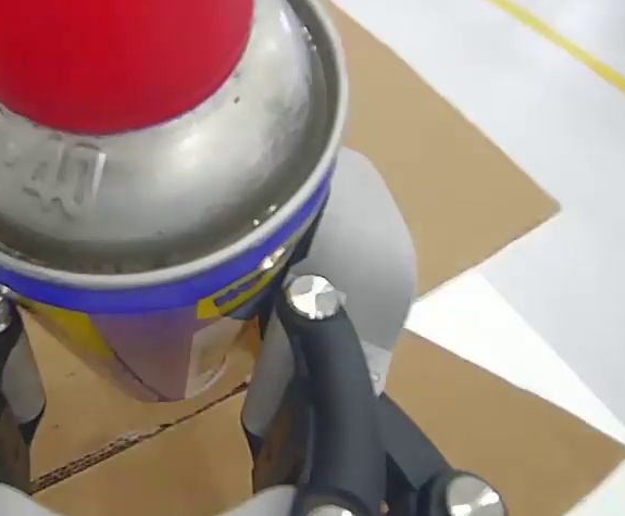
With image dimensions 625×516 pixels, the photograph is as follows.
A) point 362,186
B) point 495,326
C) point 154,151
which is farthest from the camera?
point 495,326

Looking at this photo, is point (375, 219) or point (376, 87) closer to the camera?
point (375, 219)

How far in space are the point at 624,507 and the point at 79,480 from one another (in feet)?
1.416

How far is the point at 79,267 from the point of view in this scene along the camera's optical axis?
0.213ft

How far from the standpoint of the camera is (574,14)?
7.601 ft

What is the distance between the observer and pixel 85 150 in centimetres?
5.8

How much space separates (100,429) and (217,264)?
210 mm

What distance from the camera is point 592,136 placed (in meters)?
1.862

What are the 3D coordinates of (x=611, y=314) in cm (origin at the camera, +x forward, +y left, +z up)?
(147.2, -70.3, -13.0)

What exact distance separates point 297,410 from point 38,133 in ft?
0.184

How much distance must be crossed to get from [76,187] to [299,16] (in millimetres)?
43

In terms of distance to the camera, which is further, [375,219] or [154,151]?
[375,219]

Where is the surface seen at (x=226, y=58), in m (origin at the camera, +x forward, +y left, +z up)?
(0.059, 0.010, 0.023)

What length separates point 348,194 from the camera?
105 mm

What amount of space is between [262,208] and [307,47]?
26mm

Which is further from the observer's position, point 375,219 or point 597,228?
point 597,228

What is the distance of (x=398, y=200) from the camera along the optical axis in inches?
13.31

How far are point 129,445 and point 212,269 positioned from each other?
0.205 m

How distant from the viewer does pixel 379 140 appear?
35.5cm

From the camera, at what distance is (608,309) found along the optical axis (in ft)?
4.840

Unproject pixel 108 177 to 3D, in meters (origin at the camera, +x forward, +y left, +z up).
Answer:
(0.060, 0.025, 0.009)

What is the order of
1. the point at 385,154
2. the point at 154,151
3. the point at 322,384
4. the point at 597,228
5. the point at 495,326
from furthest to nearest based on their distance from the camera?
the point at 597,228, the point at 495,326, the point at 385,154, the point at 322,384, the point at 154,151

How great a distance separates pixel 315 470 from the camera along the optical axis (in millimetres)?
73
